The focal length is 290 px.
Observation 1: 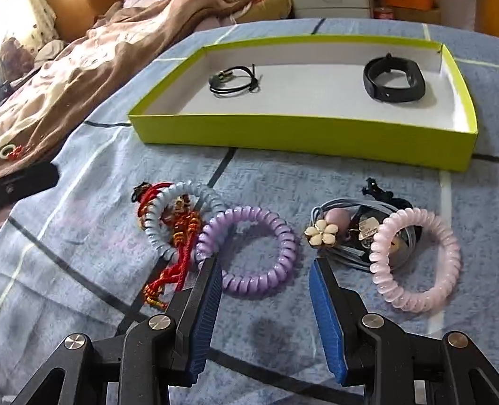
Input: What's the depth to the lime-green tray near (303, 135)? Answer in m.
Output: roughly 0.182 m
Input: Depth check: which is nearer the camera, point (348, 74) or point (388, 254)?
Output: point (388, 254)
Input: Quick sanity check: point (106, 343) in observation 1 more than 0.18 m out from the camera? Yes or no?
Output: no
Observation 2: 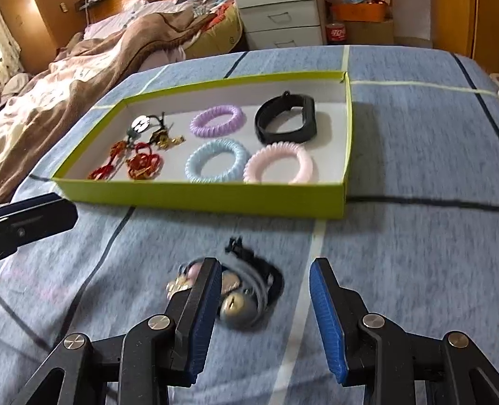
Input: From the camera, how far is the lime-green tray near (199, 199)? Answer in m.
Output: roughly 0.196 m
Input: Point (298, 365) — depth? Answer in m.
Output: roughly 0.126 m
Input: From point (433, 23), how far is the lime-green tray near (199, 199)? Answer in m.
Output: roughly 1.703 m
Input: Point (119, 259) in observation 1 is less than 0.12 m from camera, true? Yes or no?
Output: no
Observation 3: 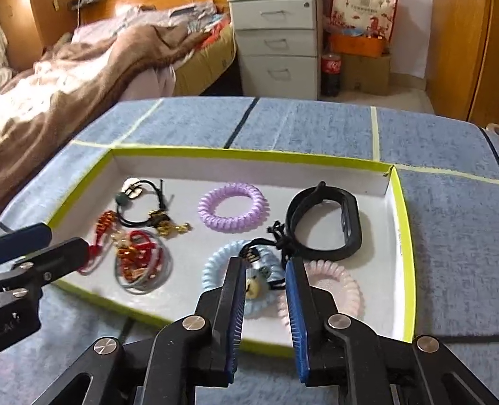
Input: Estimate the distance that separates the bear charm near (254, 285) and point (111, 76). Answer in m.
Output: roughly 0.766 m
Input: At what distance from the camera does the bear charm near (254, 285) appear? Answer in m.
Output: roughly 0.163 m
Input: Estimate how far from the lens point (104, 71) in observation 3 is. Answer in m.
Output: roughly 0.749 m
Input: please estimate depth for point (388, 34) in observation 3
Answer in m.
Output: roughly 1.187 m
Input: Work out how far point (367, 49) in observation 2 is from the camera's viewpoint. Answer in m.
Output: roughly 0.330 m
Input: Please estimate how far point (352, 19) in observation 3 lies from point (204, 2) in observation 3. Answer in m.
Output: roughly 0.816 m
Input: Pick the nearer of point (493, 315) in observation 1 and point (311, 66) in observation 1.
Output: point (493, 315) in observation 1
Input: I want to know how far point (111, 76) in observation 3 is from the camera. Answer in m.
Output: roughly 0.688 m
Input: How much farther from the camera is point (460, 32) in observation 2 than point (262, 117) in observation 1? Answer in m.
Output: 0.528 m
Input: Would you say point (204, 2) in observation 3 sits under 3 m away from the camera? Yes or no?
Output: yes
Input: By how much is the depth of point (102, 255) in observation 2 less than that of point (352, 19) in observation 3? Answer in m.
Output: 0.995 m
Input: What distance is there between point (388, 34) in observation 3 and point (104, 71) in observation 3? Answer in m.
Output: roughly 1.329 m
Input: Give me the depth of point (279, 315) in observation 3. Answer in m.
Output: roughly 0.169 m
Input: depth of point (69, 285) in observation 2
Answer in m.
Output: roughly 0.192 m
